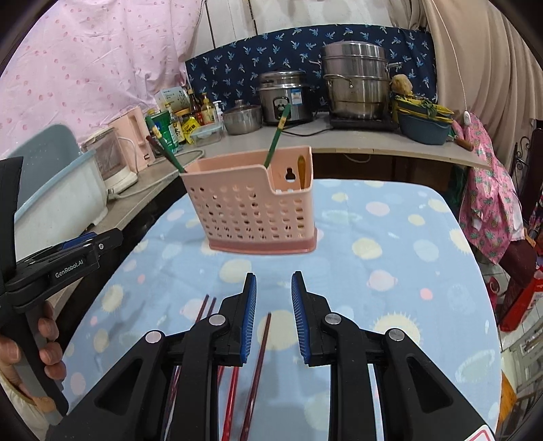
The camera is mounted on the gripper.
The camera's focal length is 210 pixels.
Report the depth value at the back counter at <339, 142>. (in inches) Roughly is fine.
About 24 inches
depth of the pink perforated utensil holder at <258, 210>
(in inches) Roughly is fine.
About 11 inches
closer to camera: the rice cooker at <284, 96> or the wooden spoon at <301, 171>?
The wooden spoon
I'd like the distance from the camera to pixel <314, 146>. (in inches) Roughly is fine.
About 24 inches
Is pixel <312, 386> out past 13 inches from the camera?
No
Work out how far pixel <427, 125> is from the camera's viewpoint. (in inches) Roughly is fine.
About 20 inches
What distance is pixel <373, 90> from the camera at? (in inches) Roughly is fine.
About 23 inches
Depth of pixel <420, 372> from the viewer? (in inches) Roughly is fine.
About 2 inches
